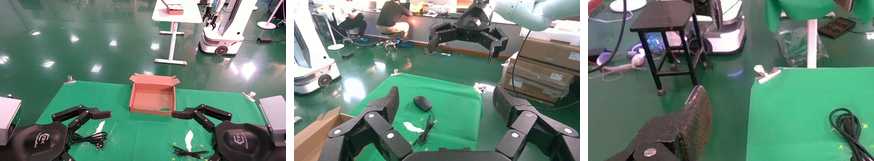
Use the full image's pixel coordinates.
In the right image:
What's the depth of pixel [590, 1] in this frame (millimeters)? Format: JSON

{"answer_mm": 2835}

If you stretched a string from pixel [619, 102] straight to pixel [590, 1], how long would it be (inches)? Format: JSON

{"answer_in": 52.3}

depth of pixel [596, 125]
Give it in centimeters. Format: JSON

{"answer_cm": 171.7}

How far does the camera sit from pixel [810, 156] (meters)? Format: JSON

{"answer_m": 0.622}

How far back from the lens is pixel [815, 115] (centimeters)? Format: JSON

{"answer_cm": 71.9}

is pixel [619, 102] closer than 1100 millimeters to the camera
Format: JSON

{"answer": false}

